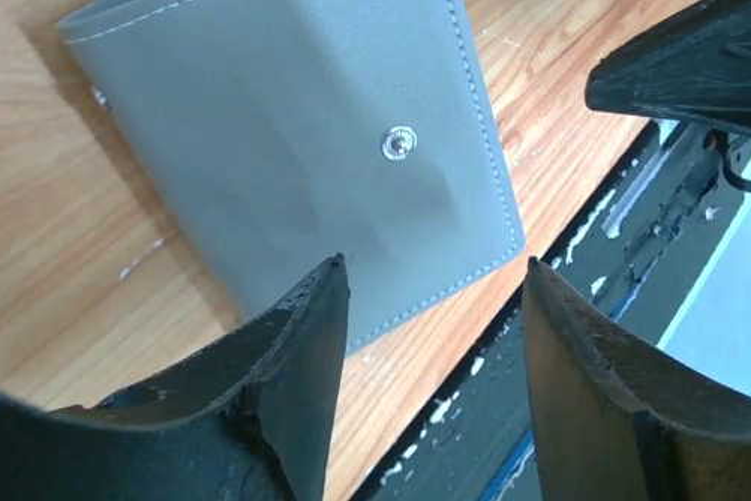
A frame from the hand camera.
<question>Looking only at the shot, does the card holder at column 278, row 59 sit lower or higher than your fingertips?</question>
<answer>higher</answer>
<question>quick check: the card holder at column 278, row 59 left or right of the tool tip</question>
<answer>left</answer>
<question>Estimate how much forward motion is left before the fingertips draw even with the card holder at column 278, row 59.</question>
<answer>26 mm</answer>
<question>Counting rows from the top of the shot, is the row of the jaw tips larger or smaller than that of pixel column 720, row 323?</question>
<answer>smaller</answer>
